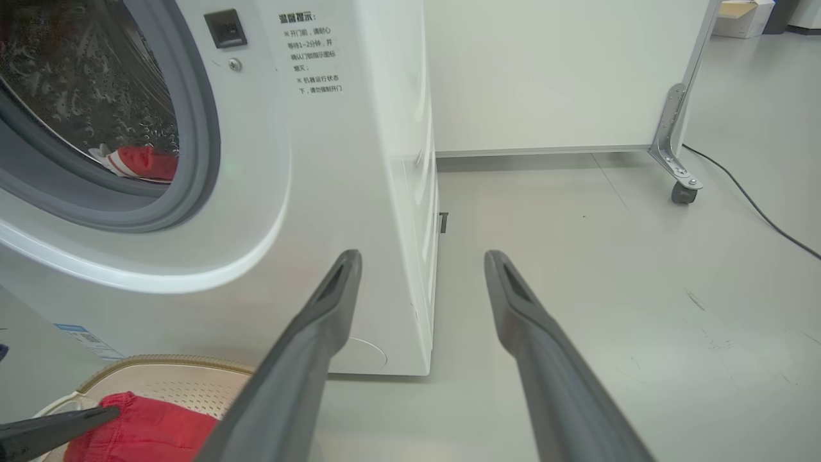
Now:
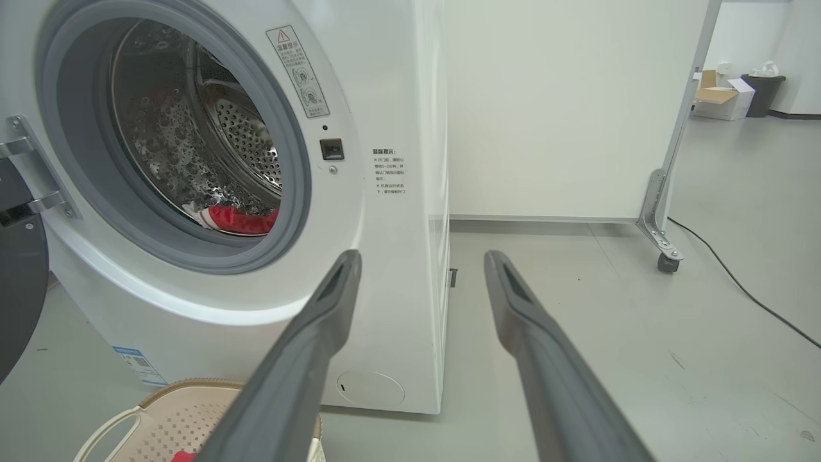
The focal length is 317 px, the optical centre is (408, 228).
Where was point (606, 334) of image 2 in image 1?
[615, 275]
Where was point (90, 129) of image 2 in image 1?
out of view
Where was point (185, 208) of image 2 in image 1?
[92, 153]
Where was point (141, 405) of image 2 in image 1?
[79, 390]
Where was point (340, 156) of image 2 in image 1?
[240, 41]
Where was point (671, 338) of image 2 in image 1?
[687, 276]
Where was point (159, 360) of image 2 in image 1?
[107, 336]
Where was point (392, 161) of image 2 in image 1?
[314, 34]
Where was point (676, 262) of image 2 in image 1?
[693, 191]
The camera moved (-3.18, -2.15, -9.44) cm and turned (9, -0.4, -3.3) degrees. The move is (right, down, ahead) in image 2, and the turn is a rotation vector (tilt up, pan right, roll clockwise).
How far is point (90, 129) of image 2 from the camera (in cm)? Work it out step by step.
Same point in image 1: out of view, so can't triangulate
Estimated depth ≈ 36.7 cm
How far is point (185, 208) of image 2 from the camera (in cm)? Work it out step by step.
Same point in image 1: (92, 153)
Lens distortion: too large to triangulate
Estimated depth ≈ 46.6 cm
